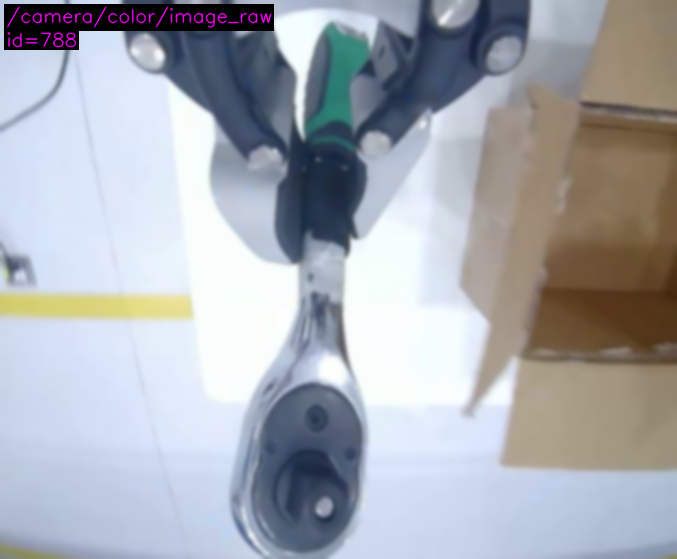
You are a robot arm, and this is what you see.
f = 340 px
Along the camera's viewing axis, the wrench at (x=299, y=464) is 8.3 cm out.
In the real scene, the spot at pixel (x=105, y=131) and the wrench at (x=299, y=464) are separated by 117.4 cm, point to point.
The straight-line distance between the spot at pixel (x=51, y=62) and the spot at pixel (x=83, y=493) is 180.4 cm.
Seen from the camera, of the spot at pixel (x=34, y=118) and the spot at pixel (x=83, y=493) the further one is the spot at pixel (x=83, y=493).
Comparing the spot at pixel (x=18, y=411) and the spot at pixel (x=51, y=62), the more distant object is the spot at pixel (x=18, y=411).
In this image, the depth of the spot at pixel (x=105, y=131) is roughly 91.9 cm.
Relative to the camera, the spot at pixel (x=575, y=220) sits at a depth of 45.4 cm.
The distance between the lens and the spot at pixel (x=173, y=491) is 149.6 cm.
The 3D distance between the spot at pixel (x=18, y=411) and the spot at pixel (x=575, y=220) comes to 198.2 cm.
